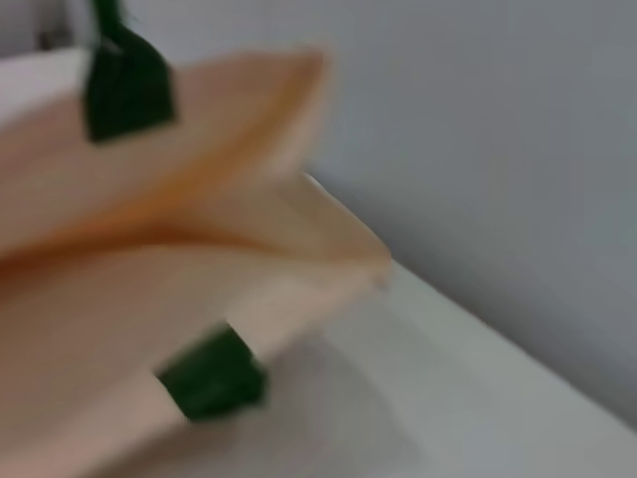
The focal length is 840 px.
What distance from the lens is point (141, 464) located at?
0.457 m

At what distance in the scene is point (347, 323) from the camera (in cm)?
56.9

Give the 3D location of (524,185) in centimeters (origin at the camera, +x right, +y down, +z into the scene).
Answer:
(12.7, -3.3, 52.3)

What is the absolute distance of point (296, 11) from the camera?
0.653 meters

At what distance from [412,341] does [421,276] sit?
9.4 centimetres

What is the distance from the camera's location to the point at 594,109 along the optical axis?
0.458 m

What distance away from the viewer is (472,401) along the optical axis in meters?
0.508

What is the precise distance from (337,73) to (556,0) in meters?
0.217

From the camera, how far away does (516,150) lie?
1.691 ft

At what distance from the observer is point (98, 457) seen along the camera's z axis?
1.422 feet

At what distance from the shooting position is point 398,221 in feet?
2.096

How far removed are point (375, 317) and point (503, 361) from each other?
0.089 m

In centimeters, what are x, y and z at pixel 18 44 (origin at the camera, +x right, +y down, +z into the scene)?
(-33.6, -21.9, 94.8)

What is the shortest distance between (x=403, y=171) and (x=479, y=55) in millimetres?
126

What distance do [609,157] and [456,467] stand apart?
0.188 m

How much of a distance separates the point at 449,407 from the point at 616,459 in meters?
0.094

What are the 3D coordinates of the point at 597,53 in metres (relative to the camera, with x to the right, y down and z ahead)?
(0.146, -0.097, 0.445)

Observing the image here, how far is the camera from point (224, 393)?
457 millimetres
